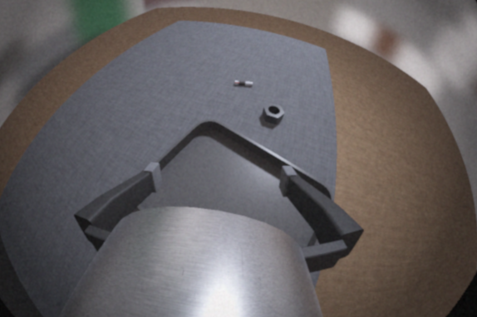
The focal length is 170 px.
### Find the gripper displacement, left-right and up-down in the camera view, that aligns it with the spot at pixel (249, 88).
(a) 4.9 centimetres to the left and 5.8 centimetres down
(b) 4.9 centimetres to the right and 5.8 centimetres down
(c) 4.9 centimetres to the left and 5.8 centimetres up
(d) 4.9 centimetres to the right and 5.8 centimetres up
(d) 4.9 centimetres to the right and 5.8 centimetres up

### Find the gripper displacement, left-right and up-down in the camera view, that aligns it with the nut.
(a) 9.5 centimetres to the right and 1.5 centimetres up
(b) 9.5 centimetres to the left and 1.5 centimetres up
(a) 9.5 centimetres to the right and 1.5 centimetres up

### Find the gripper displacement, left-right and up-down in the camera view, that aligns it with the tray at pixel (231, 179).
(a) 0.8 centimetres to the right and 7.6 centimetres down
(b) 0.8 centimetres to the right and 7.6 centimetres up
(a) 0.8 centimetres to the right and 7.6 centimetres down

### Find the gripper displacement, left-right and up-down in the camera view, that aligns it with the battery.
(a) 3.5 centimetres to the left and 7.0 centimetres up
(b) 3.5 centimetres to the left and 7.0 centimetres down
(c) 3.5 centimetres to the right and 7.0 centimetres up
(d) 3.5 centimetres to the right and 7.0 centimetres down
(c) 3.5 centimetres to the right and 7.0 centimetres up

